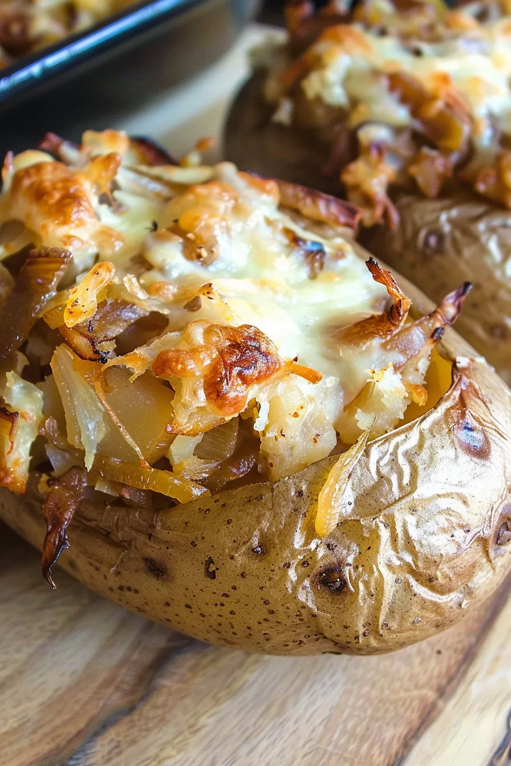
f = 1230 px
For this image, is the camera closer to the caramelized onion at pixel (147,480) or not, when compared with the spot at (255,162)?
yes

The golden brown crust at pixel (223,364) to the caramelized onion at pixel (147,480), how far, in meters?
approx. 0.023 meters

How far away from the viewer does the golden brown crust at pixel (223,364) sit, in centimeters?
approx. 19.7 centimeters

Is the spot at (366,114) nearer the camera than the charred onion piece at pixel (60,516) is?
no

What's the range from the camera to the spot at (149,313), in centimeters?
approx. 21.2 centimeters

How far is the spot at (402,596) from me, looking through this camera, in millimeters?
approx. 204 millimeters

